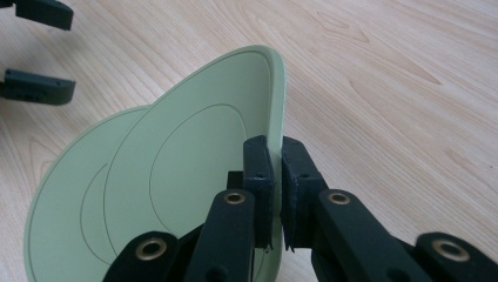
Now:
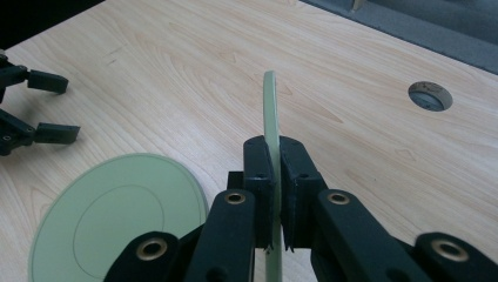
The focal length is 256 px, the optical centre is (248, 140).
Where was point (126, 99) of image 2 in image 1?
[148, 34]
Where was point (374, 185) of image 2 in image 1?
[489, 174]
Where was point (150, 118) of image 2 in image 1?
[180, 60]
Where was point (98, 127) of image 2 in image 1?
[113, 68]
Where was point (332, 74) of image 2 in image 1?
[425, 18]
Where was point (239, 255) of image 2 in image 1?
on the gripper
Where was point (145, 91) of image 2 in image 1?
[173, 25]
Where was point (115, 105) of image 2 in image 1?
[135, 41]
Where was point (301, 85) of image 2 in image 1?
[381, 30]
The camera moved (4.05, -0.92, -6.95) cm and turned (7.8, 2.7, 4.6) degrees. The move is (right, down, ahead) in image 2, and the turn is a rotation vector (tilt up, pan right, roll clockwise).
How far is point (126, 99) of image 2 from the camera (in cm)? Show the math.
Same point in image 1: (148, 34)
Lens distortion: small
Corrected for the turn = (148, 34) rotated by (-7.8, -2.7, -4.6) degrees = (132, 80)
Parallax in y = 80 - 99 = -19 px
Pixels from centre = 80 - 140 = -60 px
Depth = (focal length * move down - pixels from centre * move ahead) / parallax = (256 * (-0.92) - (-60) * (-6.95)) / (-19) = (-235.52 - 417) / (-19) = -652.52 / (-19) = 34.3 cm
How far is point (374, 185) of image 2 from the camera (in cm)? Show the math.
Same point in image 1: (489, 174)
Lens distortion: small
Corrected for the turn = (489, 174) rotated by (-7.8, -2.7, -4.6) degrees = (475, 189)
Parallax in x = 475 - 374 = 101 px
Pixels from centre = 475 - 248 = 227 px
Depth = (focal length * move right - pixels from centre * move ahead) / parallax = (256 * 4.05 - 227 * (-6.95)) / 101 = (1036.8 - (-1577.65)) / 101 = 2614.45 / 101 = 25.9 cm
